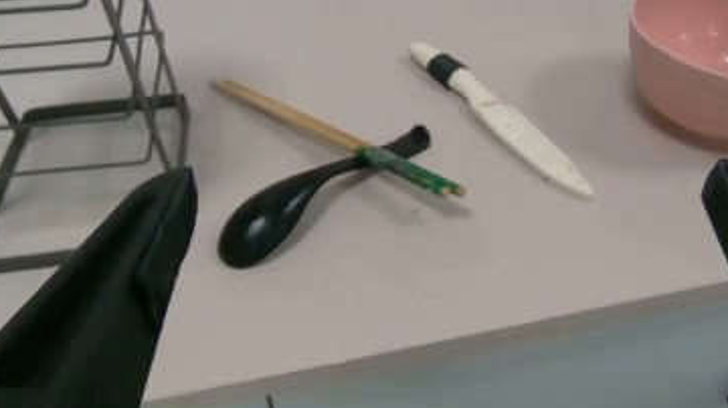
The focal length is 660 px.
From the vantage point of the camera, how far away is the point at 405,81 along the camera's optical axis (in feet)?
1.699

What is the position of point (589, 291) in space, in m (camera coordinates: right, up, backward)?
(0.124, -0.048, -0.354)

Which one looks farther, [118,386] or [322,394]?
[322,394]

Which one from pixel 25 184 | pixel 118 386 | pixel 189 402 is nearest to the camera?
pixel 118 386

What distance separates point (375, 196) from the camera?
0.419 metres

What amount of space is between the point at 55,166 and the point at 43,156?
0.018 meters

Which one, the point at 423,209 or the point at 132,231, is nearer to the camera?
the point at 132,231

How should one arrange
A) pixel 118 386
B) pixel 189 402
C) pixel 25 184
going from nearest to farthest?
pixel 118 386 → pixel 189 402 → pixel 25 184

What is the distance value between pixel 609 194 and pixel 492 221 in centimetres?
8.0

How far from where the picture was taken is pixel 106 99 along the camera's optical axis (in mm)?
505

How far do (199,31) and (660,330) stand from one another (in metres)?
0.446

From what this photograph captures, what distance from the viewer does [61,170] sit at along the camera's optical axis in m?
0.450

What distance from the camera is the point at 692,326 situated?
1.323ft

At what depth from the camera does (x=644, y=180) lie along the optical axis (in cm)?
41.7

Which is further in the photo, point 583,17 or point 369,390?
point 583,17

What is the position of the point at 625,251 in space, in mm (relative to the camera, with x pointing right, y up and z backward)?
(153, -28, -374)

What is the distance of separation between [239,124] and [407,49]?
15.8 centimetres

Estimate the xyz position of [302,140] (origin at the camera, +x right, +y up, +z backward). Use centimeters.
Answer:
(-4.1, 4.4, -46.8)

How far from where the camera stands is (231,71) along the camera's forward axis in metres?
0.540

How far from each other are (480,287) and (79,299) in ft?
0.945

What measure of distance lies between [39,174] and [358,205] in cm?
21.7

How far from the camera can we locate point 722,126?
0.411 metres

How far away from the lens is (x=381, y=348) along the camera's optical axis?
1.101 ft
